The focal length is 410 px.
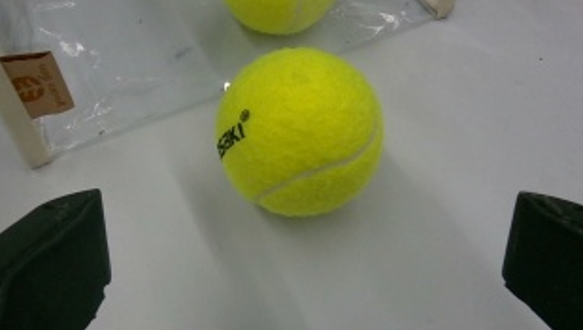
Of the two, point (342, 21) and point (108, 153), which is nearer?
point (108, 153)

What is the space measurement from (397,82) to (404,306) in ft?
0.40

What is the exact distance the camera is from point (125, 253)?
0.17 metres

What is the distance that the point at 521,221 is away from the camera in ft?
0.28

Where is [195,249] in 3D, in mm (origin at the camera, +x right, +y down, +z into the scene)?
(-41, 36, 171)

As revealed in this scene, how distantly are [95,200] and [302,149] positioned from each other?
2.84 inches

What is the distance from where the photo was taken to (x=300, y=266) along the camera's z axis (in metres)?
0.17

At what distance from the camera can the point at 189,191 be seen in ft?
0.60

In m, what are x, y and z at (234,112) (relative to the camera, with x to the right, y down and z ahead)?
(-0.020, -0.018, 0.143)

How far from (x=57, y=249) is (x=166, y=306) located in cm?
10.3

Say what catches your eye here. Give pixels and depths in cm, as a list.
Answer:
- small brown label [36, 83]: 15.4 cm

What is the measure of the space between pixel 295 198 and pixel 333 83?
42 mm

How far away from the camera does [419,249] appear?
0.18m

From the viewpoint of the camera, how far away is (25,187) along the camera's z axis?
0.18 metres

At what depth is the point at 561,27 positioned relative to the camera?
263 mm

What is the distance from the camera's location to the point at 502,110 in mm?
224

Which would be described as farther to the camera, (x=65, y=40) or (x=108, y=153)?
(x=65, y=40)

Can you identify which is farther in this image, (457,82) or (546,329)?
(457,82)
